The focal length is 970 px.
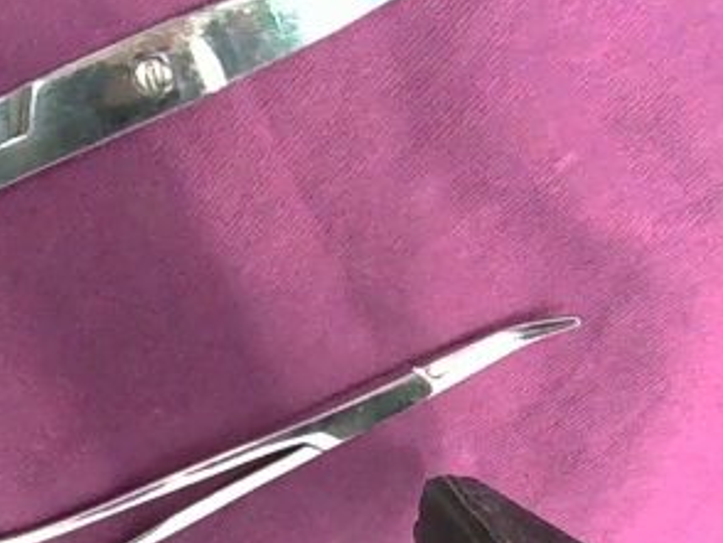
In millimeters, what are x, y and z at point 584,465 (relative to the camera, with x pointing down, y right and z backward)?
(32, 36, -160)

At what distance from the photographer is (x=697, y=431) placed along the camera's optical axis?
0.531ft

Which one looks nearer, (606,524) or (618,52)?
(618,52)

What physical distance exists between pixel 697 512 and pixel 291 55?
0.10 m

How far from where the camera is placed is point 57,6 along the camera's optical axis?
118 mm

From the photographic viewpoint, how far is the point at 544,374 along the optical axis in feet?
0.50

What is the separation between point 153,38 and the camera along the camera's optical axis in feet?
0.39

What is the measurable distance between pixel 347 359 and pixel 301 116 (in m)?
0.04

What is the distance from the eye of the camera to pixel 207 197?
0.13m

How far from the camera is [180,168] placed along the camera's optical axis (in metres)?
0.13

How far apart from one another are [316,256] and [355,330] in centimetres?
1.3

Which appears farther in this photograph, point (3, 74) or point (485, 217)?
point (485, 217)

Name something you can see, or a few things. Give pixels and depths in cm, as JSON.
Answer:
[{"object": "small curved forceps", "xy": [215, 472], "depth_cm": 14.7}]

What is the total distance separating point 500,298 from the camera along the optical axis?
0.478ft

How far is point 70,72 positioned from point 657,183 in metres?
0.08

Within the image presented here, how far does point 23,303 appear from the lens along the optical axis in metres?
0.13

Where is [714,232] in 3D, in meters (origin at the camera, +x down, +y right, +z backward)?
(-0.005, 0.050, -0.148)

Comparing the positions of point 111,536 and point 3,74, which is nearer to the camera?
point 3,74
